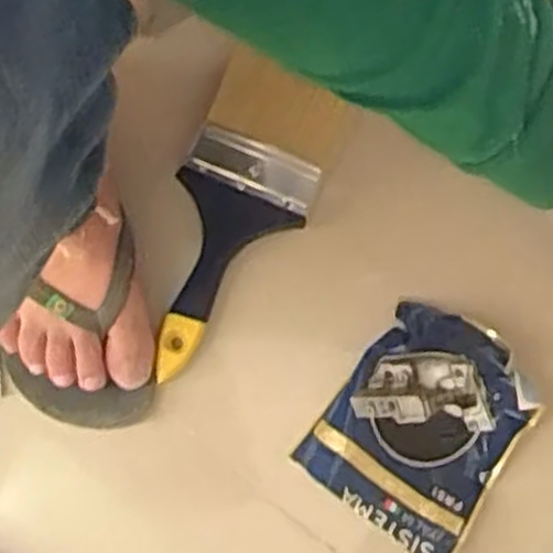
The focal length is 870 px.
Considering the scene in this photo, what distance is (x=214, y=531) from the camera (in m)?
0.59

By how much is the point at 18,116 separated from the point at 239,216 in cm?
42.2

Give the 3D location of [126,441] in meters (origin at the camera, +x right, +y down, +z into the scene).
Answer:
(-0.105, 0.115, 0.605)

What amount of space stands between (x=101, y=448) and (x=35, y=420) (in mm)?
49

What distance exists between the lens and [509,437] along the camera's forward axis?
23.17 inches

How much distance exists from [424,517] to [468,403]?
81mm

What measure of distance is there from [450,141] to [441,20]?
57 millimetres

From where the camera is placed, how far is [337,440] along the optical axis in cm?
57.2

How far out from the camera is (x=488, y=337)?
1.932ft

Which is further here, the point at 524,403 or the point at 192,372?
the point at 192,372

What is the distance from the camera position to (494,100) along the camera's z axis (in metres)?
0.32

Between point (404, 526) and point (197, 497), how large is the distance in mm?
141

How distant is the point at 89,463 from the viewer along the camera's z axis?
1.949ft

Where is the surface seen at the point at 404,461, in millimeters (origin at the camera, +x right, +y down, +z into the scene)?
(86, 123, 591)

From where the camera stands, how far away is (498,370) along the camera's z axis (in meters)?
0.58

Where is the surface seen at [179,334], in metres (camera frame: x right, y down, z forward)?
(-0.067, 0.040, 0.597)

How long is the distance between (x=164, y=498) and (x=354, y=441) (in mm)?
138

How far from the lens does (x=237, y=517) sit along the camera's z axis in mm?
597

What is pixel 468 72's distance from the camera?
1.028 feet
